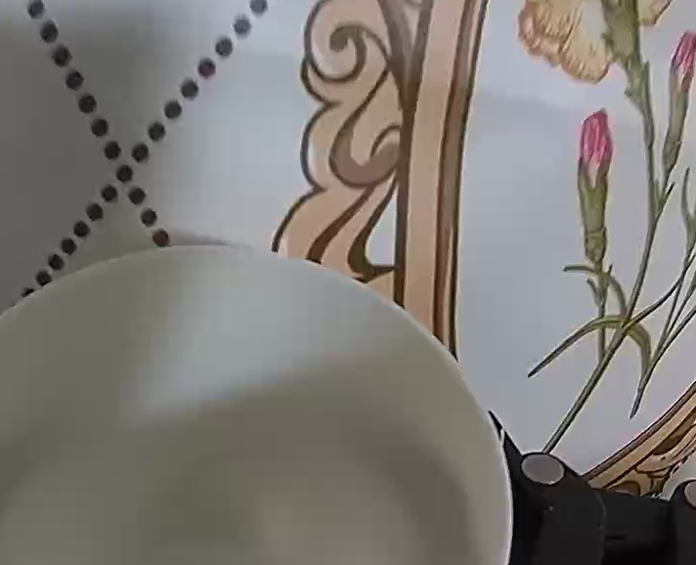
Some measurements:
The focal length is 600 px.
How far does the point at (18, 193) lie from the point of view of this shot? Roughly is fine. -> 9 cm
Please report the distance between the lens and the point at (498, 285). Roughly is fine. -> 12 cm
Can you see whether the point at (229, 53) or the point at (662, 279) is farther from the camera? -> The point at (662, 279)
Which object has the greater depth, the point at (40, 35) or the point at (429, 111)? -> The point at (429, 111)
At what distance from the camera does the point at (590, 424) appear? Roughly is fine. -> 16 cm
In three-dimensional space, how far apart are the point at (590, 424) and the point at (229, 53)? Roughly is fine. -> 14 cm
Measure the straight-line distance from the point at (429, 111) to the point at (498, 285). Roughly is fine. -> 4 cm
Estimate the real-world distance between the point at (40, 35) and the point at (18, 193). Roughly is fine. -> 3 cm
